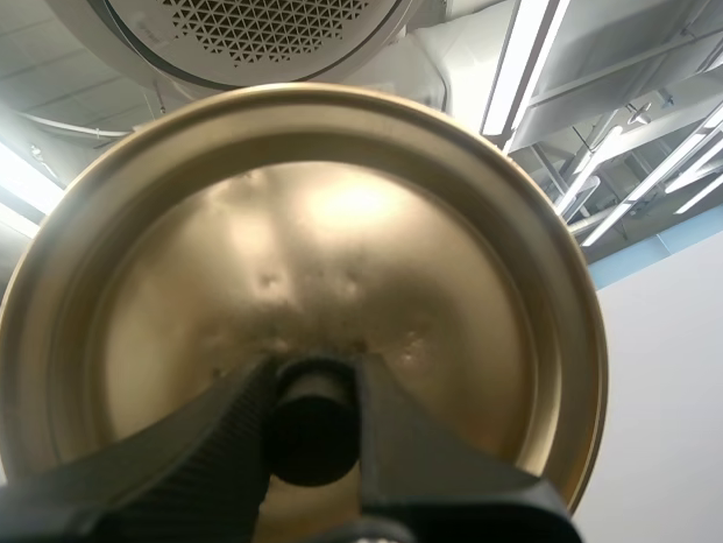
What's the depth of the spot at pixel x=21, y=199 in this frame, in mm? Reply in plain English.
The spot at pixel x=21, y=199 lies at roughly 1478 millimetres from the camera.
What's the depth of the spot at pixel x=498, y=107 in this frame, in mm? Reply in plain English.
The spot at pixel x=498, y=107 lies at roughly 1978 millimetres from the camera.
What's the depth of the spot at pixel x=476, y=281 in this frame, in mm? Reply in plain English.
The spot at pixel x=476, y=281 lies at roughly 139 millimetres from the camera.
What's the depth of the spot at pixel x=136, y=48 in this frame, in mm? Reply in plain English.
The spot at pixel x=136, y=48 lies at roughly 926 millimetres from the camera.
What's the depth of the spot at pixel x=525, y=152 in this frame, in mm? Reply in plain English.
The spot at pixel x=525, y=152 lies at roughly 3537 millimetres from the camera.
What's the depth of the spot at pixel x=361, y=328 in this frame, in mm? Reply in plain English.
The spot at pixel x=361, y=328 lies at roughly 140 millimetres from the camera.
